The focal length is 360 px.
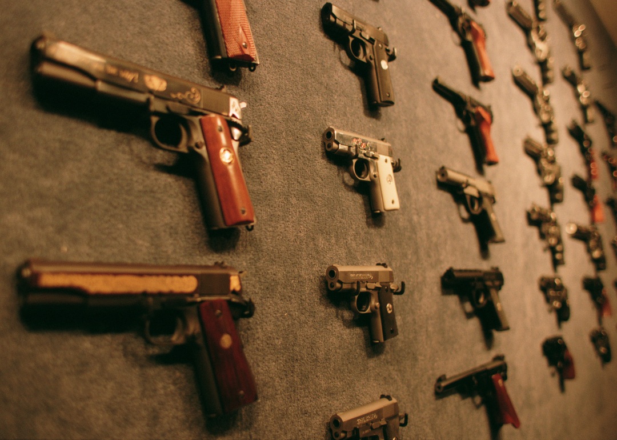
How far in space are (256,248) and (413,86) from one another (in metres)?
1.46

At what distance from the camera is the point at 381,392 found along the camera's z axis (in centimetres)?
146

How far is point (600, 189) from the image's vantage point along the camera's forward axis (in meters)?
4.50

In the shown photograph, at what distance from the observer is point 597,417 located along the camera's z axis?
324cm

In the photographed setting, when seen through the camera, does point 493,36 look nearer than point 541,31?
Yes

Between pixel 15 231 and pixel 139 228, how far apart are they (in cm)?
25

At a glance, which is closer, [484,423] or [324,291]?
[324,291]

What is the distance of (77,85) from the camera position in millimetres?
817

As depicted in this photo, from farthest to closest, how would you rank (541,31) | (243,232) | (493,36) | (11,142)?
(541,31) → (493,36) → (243,232) → (11,142)

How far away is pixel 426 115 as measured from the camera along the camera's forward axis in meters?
2.11

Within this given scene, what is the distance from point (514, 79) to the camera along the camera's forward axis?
122 inches

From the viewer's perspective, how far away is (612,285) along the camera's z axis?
4207mm

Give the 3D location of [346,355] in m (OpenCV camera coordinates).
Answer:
(0.14, 0.50, 1.34)

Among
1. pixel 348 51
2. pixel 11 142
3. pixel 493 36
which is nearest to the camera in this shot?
pixel 11 142

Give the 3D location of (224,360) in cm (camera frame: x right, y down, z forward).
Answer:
(-21, 36, 91)

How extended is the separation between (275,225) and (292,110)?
0.46m

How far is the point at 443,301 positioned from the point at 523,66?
2.62m

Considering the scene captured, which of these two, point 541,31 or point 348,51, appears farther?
point 541,31

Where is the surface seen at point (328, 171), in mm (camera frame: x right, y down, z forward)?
(81, -195, 1440)

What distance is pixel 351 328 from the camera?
139 centimetres

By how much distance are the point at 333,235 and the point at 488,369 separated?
1363mm

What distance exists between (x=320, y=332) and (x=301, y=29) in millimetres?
1192

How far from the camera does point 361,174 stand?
1572 mm
